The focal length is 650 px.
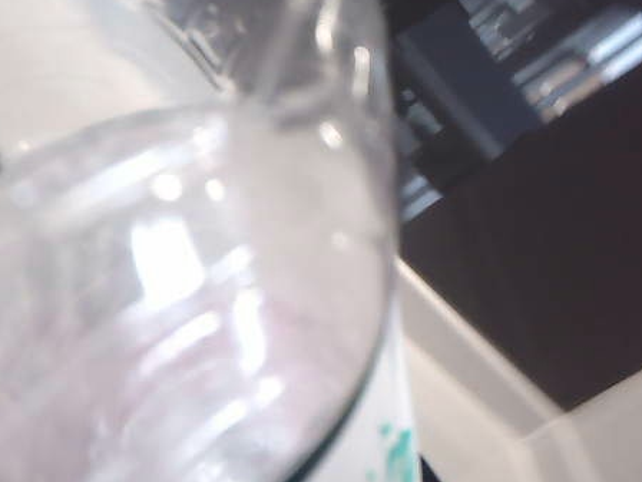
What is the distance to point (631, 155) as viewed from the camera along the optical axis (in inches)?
24.14

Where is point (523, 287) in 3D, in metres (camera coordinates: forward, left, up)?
(0.682, -0.209, -0.048)

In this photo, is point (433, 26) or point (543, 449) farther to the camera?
point (543, 449)

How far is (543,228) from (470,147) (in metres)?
0.116

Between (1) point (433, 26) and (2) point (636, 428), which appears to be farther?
(2) point (636, 428)

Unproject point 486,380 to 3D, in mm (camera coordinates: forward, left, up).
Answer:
(719, -179, -150)

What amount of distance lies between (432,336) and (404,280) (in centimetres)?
7.2

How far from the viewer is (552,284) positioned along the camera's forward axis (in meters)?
0.679

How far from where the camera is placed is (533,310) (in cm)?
69.4

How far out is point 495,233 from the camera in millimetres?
651

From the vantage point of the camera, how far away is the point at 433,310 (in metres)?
0.673

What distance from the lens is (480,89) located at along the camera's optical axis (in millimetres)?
584

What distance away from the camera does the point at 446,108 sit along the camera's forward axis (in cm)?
59.2

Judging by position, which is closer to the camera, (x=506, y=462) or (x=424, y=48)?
(x=424, y=48)

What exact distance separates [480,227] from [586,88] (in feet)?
0.525

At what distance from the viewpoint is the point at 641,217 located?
642mm

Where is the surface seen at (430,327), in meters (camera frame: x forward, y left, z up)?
(0.682, -0.113, -0.089)

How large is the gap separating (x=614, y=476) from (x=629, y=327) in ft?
0.495

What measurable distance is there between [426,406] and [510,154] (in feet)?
0.819

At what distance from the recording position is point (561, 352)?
720 mm

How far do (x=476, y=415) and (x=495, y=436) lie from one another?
34mm
